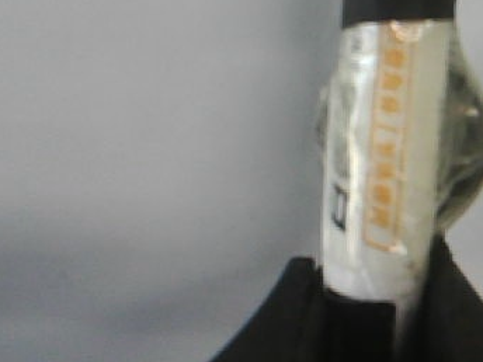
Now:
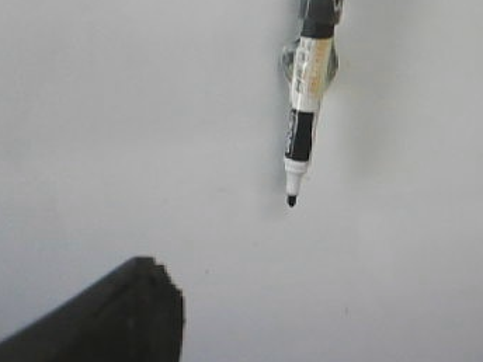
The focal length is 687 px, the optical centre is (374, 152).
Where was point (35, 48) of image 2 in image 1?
out of view
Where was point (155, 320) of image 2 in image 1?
on the gripper
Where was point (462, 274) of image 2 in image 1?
out of view
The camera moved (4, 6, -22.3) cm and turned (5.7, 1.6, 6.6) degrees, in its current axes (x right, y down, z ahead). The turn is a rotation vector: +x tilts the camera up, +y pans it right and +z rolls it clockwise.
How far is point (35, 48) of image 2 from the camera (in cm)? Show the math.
Match in image 1: out of view, so can't triangulate
Estimated depth ≈ 34.6 cm
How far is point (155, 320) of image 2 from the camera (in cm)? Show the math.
Match in image 1: it moves with the camera, so can't triangulate
Estimated depth ≈ 10.2 cm
